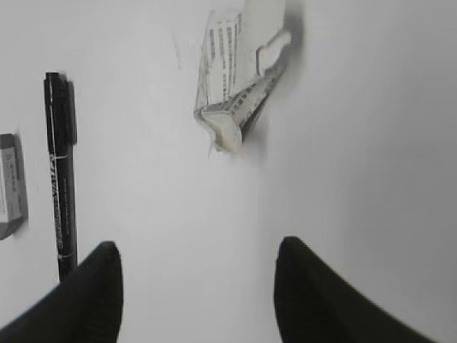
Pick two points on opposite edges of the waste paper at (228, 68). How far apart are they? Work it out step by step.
Actual size: about 4.6 cm
Edges: (199, 63), (280, 77)
Size in the image = sqrt((280 - 199)^2 + (77 - 63)^2) = 82 px
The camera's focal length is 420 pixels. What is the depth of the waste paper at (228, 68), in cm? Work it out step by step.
Depth = focal length * actual size / size in the image = 420 * 4.6 / 82 = 23.6 cm
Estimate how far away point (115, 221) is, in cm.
26.3
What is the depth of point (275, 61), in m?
0.22
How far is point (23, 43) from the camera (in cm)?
25.2
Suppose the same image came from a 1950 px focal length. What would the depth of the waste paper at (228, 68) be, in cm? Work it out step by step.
Depth = focal length * actual size / size in the image = 1950 * 4.6 / 82 = 109.4 cm
